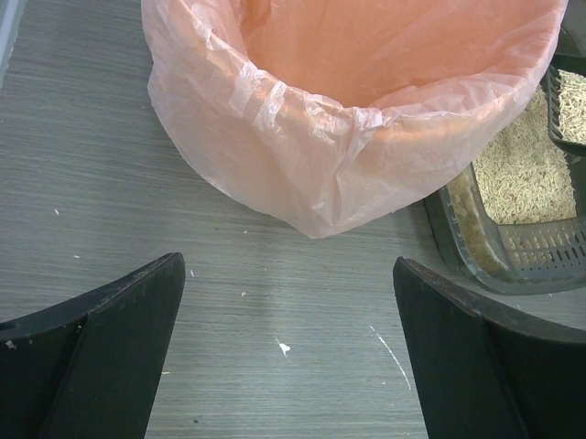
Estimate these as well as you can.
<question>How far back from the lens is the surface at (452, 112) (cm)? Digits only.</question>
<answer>16.5</answer>
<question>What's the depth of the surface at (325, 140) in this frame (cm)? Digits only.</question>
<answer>16.2</answer>
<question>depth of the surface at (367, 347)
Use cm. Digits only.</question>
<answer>37.8</answer>
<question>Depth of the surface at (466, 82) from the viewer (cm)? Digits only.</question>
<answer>18.0</answer>
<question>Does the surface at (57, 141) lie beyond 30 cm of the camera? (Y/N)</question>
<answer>Y.</answer>
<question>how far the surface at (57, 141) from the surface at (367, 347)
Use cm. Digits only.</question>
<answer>39.1</answer>
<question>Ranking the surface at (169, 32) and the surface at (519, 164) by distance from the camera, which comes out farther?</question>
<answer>surface at (519, 164)</answer>
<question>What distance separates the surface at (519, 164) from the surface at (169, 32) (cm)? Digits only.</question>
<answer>45.4</answer>
